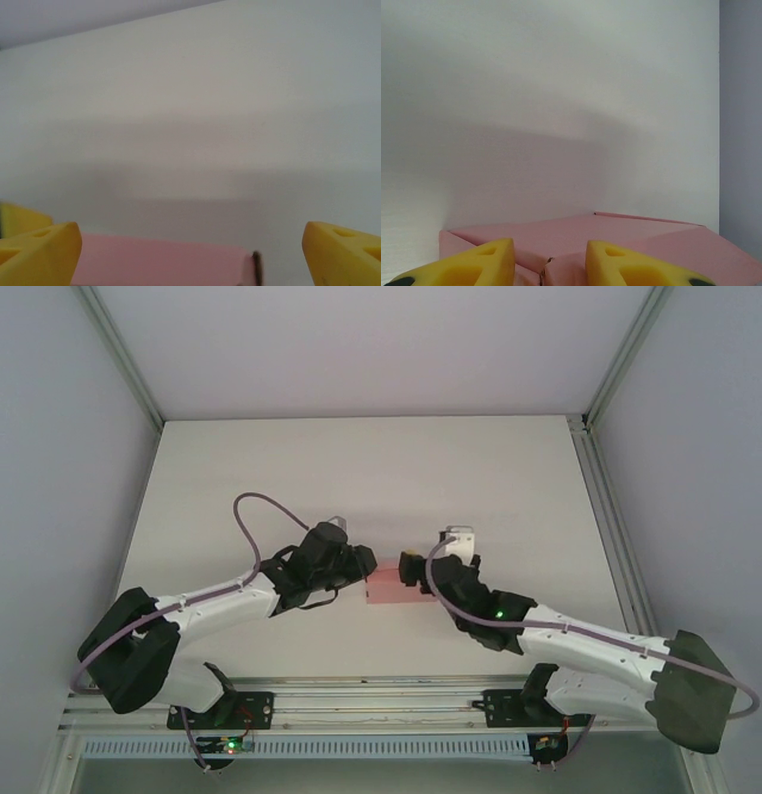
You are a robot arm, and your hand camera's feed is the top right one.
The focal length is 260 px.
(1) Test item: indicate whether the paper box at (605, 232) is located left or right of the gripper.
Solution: Right.
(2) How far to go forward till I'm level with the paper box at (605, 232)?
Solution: ~5.1 cm.
